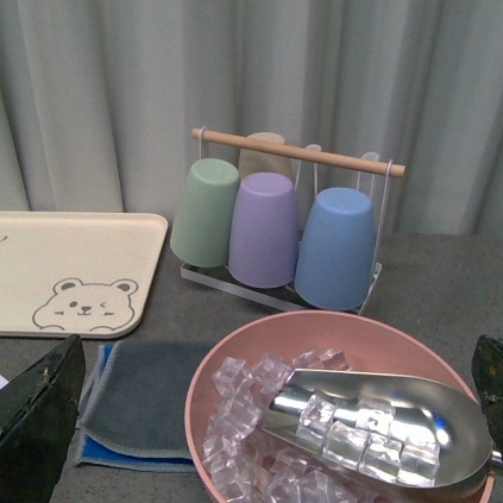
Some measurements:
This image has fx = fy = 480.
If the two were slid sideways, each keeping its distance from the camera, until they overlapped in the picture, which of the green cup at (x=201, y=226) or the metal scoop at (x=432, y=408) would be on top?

the metal scoop

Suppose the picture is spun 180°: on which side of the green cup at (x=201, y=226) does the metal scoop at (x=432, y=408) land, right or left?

left

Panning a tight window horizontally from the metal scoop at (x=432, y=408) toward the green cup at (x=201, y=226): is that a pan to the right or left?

left

